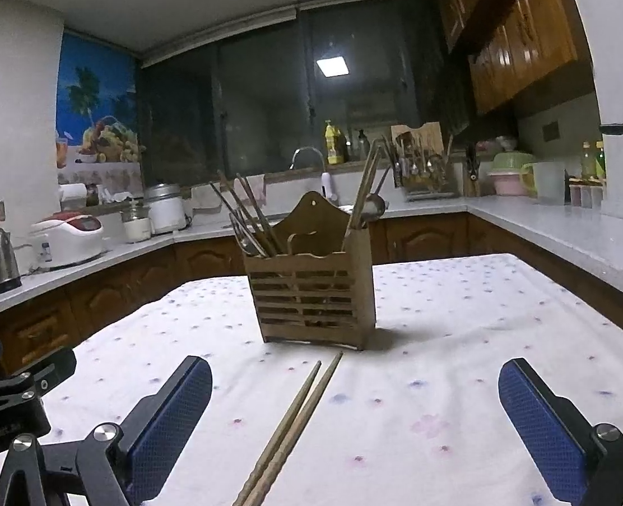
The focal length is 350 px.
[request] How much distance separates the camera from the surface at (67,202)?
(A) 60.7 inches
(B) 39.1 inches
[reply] (A) 60.7 inches
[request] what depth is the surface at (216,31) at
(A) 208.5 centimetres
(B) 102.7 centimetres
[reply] (A) 208.5 centimetres
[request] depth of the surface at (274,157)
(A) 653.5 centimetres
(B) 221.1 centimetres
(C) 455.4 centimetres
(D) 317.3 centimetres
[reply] (B) 221.1 centimetres
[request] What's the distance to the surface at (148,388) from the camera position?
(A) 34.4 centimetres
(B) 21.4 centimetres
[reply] (A) 34.4 centimetres
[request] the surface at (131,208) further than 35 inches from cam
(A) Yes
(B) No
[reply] (A) Yes
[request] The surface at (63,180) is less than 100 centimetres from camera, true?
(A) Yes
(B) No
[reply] (B) No
